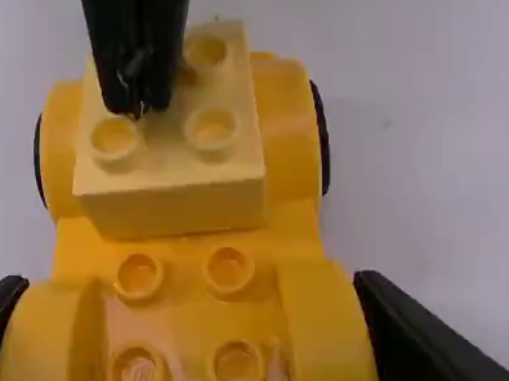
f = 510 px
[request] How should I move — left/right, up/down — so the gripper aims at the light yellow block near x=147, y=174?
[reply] left: 8 mm and up: 28 mm
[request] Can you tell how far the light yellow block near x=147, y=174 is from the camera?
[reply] 83 mm
